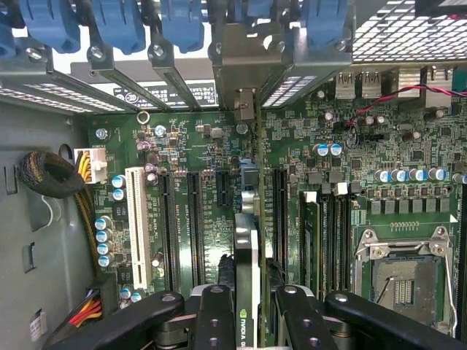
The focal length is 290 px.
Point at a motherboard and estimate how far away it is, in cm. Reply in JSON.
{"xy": [359, 203], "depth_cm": 21.3}
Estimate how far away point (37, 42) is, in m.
0.092
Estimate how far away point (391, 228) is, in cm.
21.5
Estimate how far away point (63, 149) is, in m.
0.188
